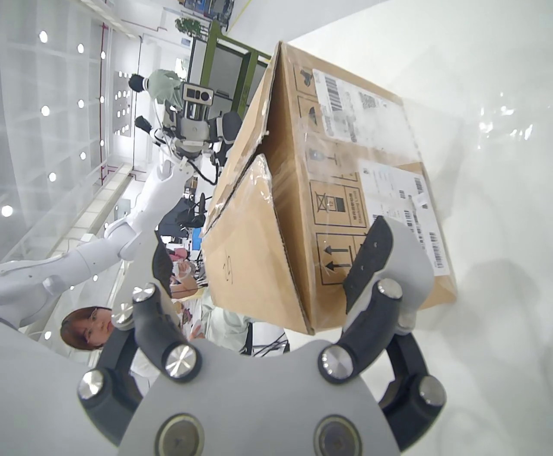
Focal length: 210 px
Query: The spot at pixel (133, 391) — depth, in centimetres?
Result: 6.2 cm.
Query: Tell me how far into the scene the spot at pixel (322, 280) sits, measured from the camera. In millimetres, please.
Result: 124 mm.
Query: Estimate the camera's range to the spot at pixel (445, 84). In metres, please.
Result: 0.192 m.
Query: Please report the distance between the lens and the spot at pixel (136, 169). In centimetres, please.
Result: 569.0 cm.
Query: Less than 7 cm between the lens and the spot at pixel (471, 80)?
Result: Nope.
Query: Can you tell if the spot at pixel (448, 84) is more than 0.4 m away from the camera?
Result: Nope.
